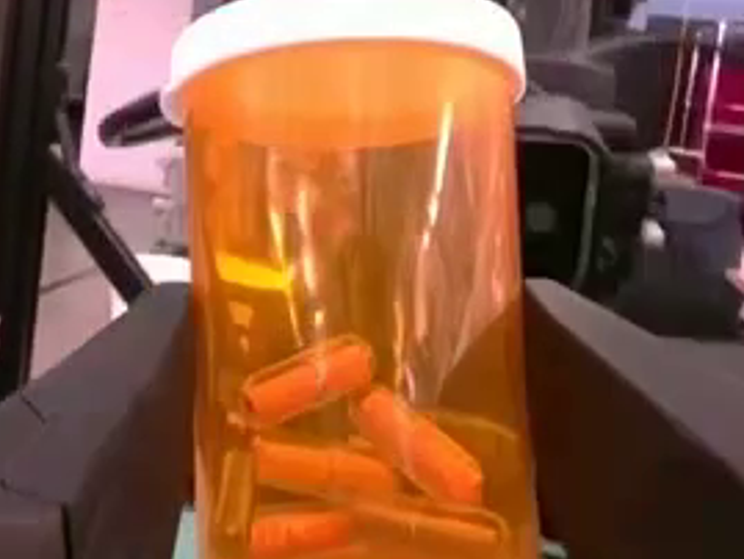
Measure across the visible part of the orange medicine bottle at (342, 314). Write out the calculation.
True span ≈ 3.3 cm
Edges: (196, 320), (519, 309)
Apparent span = sqrt((519 - 196)^2 + (320 - 309)^2) = 323 px
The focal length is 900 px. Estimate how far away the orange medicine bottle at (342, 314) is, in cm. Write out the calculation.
Distance from the camera = focal length * true span / apparent span = 900 * 3.3 / 323 = 9.2 cm
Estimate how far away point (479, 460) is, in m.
0.085
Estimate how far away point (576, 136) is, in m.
0.222
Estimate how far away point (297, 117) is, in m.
0.091
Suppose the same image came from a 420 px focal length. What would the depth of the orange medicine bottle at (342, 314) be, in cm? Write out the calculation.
Distance from the camera = focal length * true span / apparent span = 420 * 3.3 / 323 = 4.3 cm
